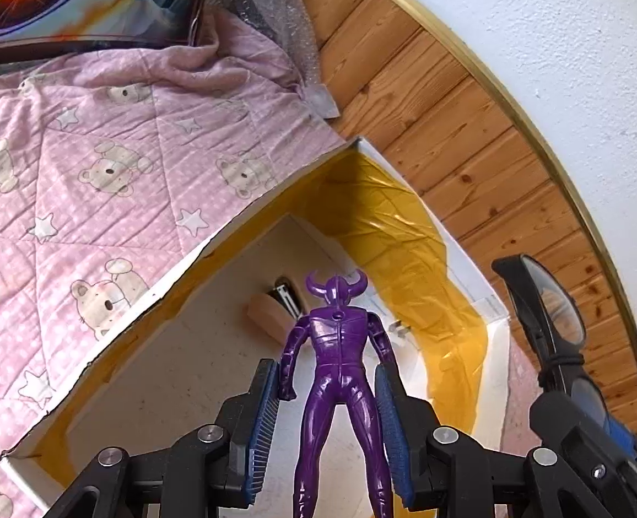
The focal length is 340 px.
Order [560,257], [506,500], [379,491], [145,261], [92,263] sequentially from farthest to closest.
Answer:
[560,257] > [145,261] > [92,263] > [379,491] > [506,500]

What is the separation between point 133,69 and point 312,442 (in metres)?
0.385

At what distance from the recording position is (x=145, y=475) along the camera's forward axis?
0.062 metres

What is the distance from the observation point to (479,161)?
43.3 centimetres

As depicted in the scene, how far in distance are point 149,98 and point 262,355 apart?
29.2cm

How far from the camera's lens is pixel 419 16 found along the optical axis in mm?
360

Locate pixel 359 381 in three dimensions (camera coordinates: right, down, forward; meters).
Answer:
(0.014, 0.043, 0.113)

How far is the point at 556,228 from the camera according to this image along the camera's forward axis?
41.6 cm

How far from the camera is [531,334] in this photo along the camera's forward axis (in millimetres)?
127

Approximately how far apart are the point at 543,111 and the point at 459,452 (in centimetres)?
46.4

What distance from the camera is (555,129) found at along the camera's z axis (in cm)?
35.6

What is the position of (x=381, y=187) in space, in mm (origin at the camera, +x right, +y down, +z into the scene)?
(54, -62, 285)

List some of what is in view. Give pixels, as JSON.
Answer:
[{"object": "pink bear-print quilt", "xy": [26, 224]}]

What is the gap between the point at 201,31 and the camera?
35.8 cm

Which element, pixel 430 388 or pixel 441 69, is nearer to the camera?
pixel 430 388

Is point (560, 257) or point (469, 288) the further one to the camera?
point (560, 257)

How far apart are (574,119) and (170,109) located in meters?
0.501

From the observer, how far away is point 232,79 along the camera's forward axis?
38.7 centimetres
